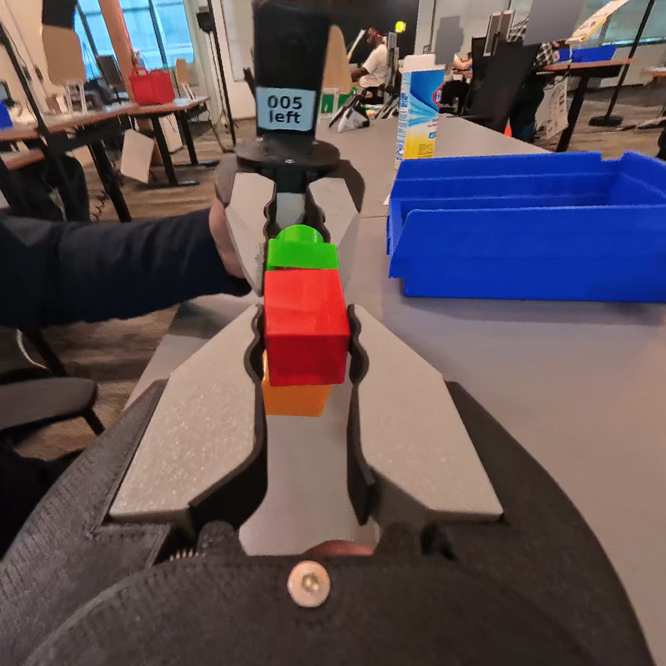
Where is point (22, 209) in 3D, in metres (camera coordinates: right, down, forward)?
(-0.576, -0.228, 0.611)

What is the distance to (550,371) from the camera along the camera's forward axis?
0.310 metres

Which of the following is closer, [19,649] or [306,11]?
[19,649]

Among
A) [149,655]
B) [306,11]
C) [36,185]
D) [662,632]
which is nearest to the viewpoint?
[149,655]

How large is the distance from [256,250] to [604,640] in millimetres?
168

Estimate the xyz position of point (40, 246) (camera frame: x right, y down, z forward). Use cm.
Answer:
(-29.7, -8.8, 33.4)

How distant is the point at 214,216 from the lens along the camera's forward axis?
11.37 inches

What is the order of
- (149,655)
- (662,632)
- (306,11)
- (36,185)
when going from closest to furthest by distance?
(149,655) < (662,632) < (306,11) < (36,185)

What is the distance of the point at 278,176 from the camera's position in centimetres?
23.7

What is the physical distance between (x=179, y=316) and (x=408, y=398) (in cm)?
36.7

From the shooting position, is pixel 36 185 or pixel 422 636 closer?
pixel 422 636

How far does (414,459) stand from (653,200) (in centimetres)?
52.1

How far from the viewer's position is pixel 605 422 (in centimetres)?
26.7

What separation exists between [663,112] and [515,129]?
7.519 ft

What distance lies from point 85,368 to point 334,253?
5.582ft

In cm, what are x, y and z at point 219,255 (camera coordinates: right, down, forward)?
(-11.4, -7.5, 33.7)

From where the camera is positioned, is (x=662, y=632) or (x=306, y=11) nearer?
(x=662, y=632)

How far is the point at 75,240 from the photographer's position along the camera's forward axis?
0.344 m

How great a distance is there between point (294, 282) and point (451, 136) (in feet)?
4.073

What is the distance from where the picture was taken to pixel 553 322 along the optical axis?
0.363 m

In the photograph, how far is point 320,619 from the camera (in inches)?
1.78

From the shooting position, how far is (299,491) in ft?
0.740

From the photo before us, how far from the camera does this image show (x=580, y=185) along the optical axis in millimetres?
502
